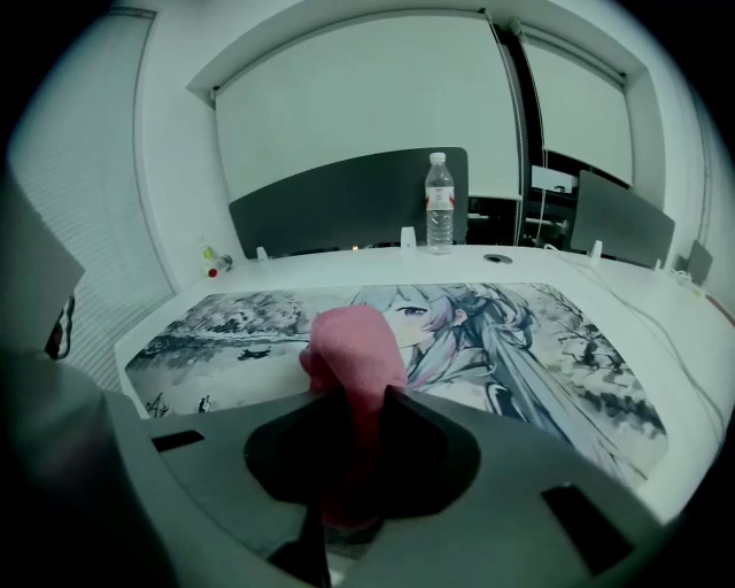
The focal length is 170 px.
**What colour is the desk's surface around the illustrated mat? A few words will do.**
White

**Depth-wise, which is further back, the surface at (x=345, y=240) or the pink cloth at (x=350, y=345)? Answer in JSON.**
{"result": "surface at (x=345, y=240)"}

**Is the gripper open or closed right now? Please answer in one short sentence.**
The gripper is closed around a soft pink item.

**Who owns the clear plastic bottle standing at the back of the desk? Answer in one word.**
Unknown

